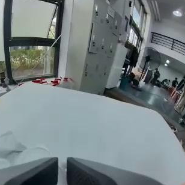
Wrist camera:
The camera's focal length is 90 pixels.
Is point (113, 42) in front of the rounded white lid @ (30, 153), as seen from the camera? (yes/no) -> no
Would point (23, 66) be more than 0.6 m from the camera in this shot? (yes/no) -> yes
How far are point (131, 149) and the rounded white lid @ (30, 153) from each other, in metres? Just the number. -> 0.226
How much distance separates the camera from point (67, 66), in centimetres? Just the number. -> 161.0
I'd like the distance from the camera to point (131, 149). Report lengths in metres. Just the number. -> 0.198
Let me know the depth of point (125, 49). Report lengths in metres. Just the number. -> 2.177
